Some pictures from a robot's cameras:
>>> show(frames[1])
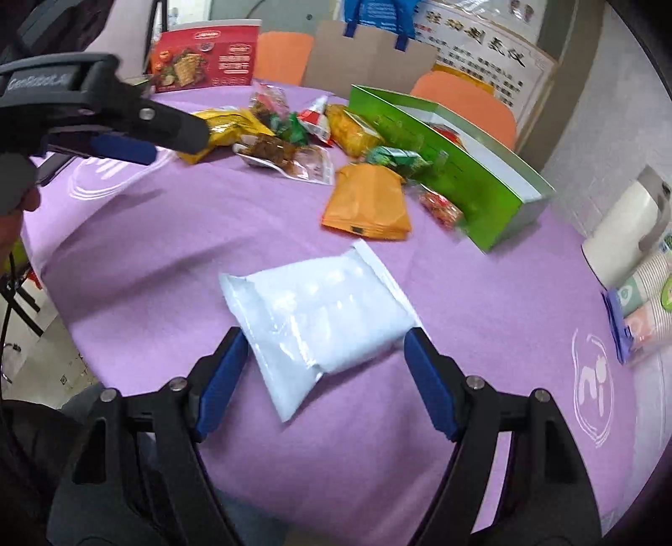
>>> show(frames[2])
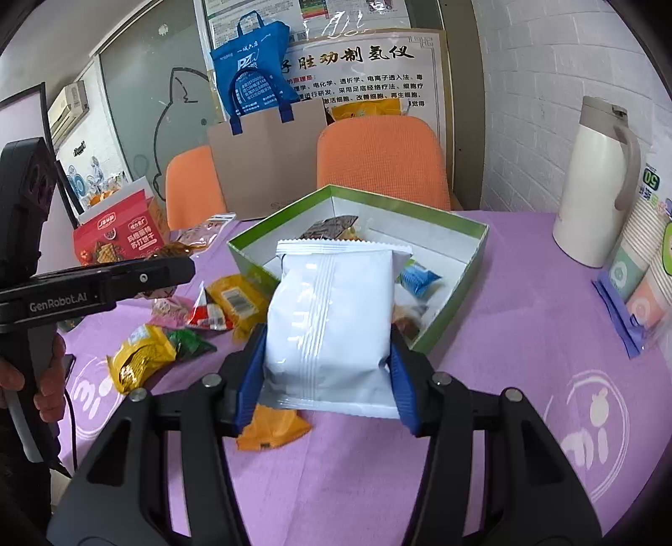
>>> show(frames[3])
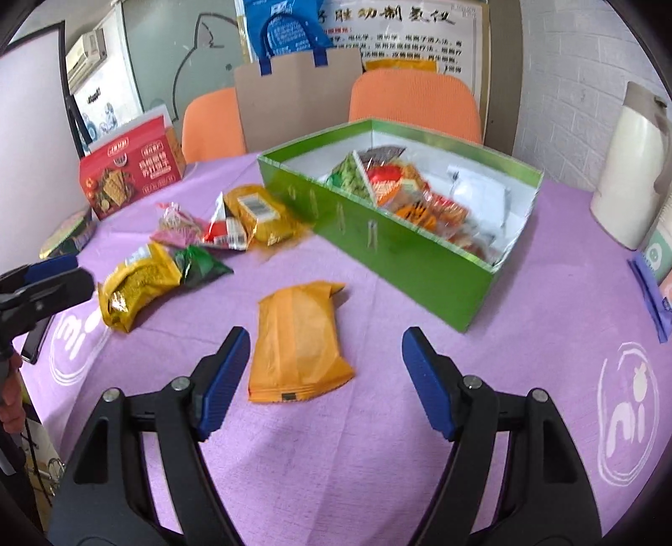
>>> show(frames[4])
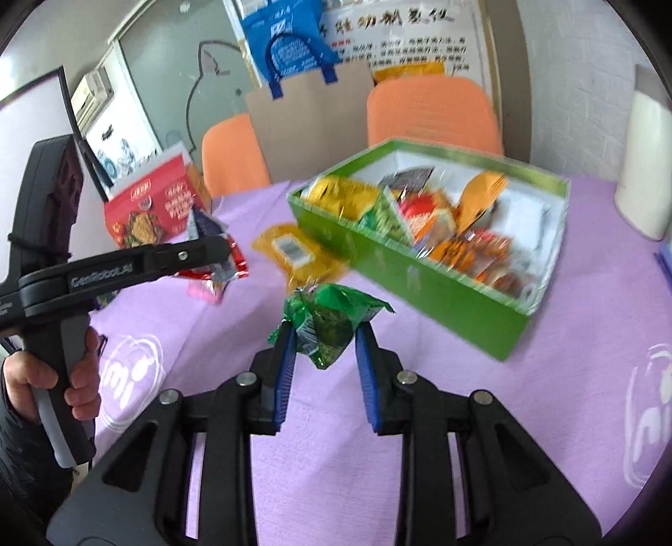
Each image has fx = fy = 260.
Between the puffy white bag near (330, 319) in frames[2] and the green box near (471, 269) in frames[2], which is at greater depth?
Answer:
green box
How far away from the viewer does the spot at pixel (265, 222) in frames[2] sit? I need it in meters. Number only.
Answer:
0.377
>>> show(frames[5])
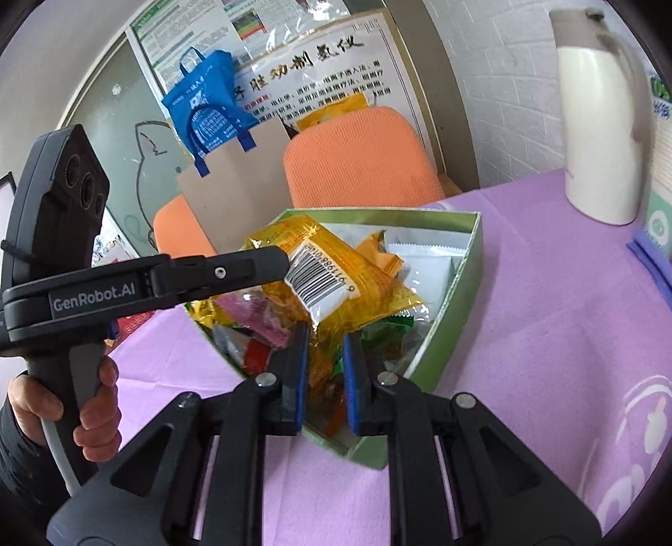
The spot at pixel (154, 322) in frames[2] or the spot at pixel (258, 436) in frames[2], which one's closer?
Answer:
spot at pixel (258, 436) in frames[2]
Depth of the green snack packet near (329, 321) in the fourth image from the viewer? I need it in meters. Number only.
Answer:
0.105
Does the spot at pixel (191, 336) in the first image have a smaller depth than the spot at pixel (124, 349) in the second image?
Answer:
Yes.
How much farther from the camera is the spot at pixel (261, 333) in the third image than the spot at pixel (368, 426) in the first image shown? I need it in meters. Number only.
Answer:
0.059
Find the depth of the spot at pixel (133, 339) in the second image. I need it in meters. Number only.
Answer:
0.254
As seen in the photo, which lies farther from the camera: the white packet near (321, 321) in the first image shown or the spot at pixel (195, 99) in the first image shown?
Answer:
spot at pixel (195, 99) in the first image shown
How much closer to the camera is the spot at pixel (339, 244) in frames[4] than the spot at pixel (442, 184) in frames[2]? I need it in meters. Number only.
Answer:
0.370
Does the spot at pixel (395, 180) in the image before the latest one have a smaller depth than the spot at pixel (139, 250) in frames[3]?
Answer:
No.
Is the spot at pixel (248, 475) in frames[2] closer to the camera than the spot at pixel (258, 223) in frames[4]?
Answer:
Yes.
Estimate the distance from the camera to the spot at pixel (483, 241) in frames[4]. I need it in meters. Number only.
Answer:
0.192
